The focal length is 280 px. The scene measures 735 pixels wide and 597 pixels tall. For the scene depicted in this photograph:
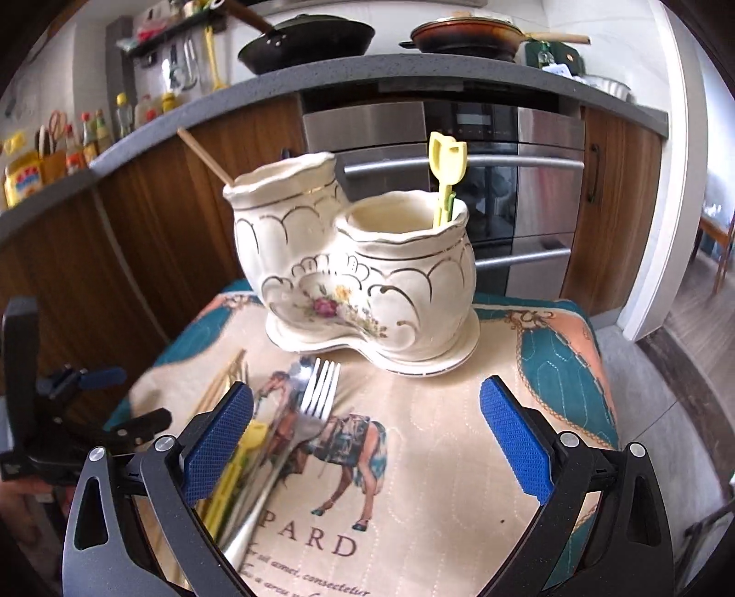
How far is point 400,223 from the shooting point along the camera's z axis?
19.3 cm

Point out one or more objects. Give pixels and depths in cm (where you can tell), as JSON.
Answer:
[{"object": "quilted mat", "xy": [436, 436], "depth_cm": 16.4}, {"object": "yellow plastic utensil", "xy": [445, 178]}, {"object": "cream double-pot holder", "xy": [359, 271], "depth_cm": 15.8}, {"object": "wooden stick", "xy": [204, 155]}]

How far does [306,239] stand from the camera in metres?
0.17

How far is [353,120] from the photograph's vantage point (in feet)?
1.26

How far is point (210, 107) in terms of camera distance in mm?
310

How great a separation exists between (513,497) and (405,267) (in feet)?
0.49

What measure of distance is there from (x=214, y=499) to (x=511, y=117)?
652mm

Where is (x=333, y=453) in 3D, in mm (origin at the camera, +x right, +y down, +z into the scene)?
(-22, 98, 165)

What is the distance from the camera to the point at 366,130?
39.8cm

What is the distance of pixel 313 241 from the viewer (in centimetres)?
16.7

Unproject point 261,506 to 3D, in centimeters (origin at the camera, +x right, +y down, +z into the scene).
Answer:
(-6.7, 12.8, 13.5)

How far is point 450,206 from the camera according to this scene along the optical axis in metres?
0.16

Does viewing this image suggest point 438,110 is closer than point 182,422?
No

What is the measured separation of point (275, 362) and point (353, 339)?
0.253 feet

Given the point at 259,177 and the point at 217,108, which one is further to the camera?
the point at 217,108

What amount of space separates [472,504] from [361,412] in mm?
99

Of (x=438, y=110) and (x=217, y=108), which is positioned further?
(x=438, y=110)

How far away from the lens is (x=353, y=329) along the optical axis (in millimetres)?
206
